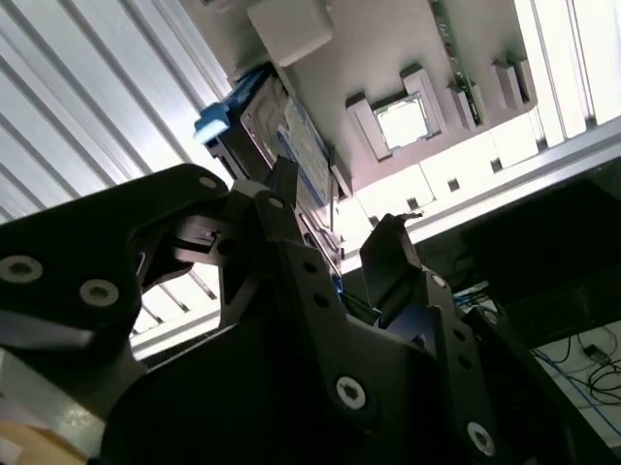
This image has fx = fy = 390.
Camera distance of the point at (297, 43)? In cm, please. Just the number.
16.2
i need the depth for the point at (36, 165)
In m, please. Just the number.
0.353
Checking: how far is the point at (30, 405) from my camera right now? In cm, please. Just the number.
6.1
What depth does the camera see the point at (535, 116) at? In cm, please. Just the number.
31.6
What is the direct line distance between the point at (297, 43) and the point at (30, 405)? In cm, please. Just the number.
15.3
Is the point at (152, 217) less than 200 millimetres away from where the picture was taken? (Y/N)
Y
